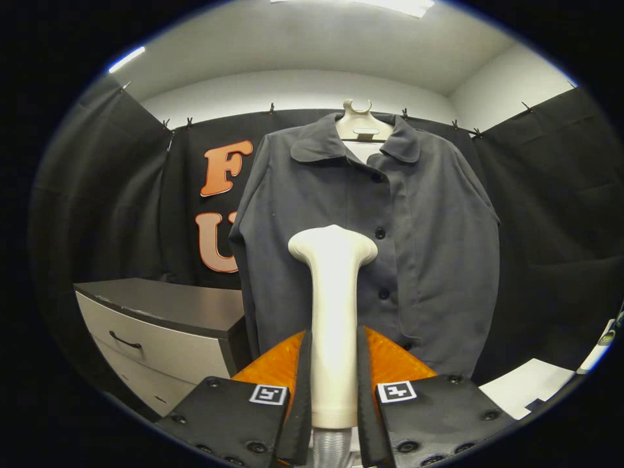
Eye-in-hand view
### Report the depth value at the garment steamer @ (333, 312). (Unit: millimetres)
131

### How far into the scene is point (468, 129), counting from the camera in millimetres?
1239

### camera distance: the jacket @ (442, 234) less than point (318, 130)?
yes

